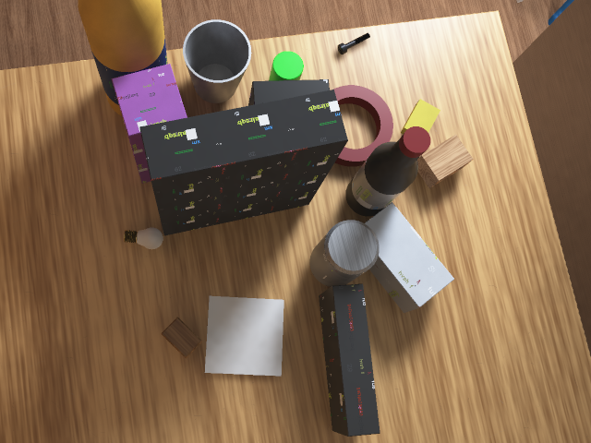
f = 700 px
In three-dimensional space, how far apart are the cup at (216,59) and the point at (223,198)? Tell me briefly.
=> Somewhere around 26.1 cm.
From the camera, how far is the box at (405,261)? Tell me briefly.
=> Close to 89.4 cm.
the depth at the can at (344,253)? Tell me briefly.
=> 83.1 cm.
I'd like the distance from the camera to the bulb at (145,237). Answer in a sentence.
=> I'd estimate 90.0 cm.
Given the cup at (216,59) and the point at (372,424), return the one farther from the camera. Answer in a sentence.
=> The cup at (216,59) is the more distant one.
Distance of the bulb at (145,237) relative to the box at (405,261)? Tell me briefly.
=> Estimated: 33.3 cm.
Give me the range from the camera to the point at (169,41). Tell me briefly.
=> 169.8 cm from the camera.
